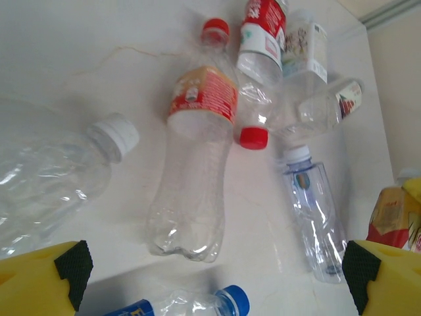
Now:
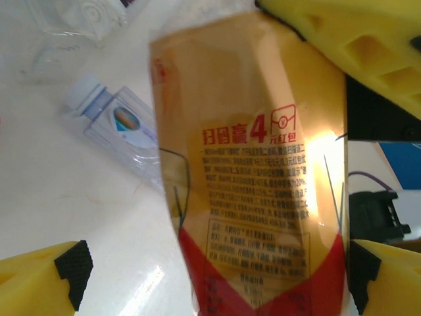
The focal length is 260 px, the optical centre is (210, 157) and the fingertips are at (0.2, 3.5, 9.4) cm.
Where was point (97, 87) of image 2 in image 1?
[307, 155]
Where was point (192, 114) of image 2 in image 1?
out of view
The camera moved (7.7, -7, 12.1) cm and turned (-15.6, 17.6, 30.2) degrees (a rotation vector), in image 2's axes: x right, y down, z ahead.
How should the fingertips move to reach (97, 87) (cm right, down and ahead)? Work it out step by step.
Same point in image 1: (307, 155)
Lens distortion: small
With the camera's turn undone = (307, 155) rotated by (15.6, -17.6, -30.2) degrees = (197, 58)
Parallax in x = 197 - 97 = 100 px
Pixels from centre = 197 - 210 = -13 px
Depth = (focal length * move right - pixels from centre * move ahead) / parallax = (260 * 7.7 - (-13) * 12.1) / 100 = (2002 - (-157.3)) / 100 = 2159.3 / 100 = 21.6 cm
Right of the camera = (x - centre x) * depth / focal length = (97 - 210) * 21.6 / 260 = -9.4 cm
Down from the camera = (y - centre y) * depth / focal length = (87 - 157) * 21.6 / 260 = -5.8 cm
From the fingertips = (right, down, depth) - fingertips = (-9.4, -5.8, 21.6) - (0.2, 3.5, 9.4) = (-9.6, -9.3, 12.2) cm
Is that point where the fingertips would close? no
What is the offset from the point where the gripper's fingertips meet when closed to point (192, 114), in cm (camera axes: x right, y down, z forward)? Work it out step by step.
Same point in image 1: out of view, so can't triangulate
Depth by eye ~ 7.7 cm
Right of the camera = (x - centre x) * depth / focal length = (192 - 210) * 7.7 / 260 = -0.5 cm
Down from the camera = (y - centre y) * depth / focal length = (114 - 157) * 7.7 / 260 = -1.3 cm
From the fingertips = (right, down, depth) - fingertips = (-0.5, -1.3, 7.7) - (0.2, 3.5, 9.4) = (-0.7, -4.8, -1.7) cm
Is that point where the fingertips would close? no
